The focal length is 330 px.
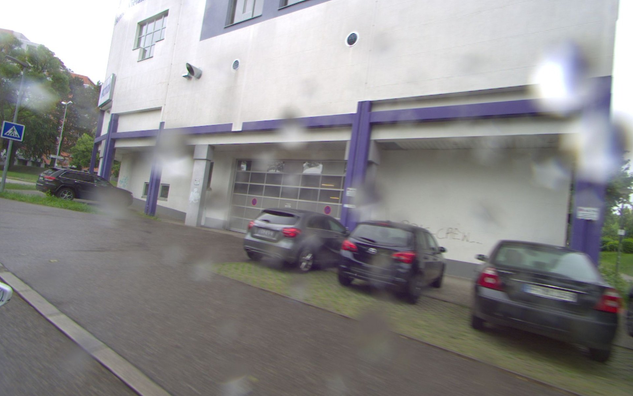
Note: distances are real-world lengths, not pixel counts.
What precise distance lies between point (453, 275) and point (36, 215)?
15174mm

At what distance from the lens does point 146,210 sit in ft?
65.5

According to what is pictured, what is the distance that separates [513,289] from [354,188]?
26.5 feet

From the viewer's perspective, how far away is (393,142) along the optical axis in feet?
40.2

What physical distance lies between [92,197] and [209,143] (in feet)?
24.6

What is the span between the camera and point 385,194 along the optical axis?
1375 cm

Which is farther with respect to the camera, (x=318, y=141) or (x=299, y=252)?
(x=318, y=141)

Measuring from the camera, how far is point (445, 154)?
12.6 metres

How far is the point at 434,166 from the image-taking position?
12.8m

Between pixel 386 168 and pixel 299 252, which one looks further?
pixel 386 168

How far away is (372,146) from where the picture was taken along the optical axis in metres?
12.3

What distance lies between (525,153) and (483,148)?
4.26 feet

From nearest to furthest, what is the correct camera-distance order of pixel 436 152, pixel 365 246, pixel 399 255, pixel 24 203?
pixel 399 255, pixel 365 246, pixel 436 152, pixel 24 203

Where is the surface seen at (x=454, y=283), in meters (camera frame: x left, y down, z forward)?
(-4.11, 2.45, 9.62)

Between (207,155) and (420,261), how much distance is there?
14.7 m

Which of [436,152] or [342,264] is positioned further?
[436,152]

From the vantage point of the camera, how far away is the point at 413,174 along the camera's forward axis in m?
13.2

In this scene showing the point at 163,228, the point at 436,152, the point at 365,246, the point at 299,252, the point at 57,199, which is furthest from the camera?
the point at 57,199

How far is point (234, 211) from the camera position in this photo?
63.5ft

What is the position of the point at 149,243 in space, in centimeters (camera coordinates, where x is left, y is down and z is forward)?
(458, 121, 896)

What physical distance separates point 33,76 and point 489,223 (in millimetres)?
26185

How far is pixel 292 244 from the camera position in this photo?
7.40m

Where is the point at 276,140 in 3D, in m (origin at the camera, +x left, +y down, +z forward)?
(1.86, -2.57, 15.17)
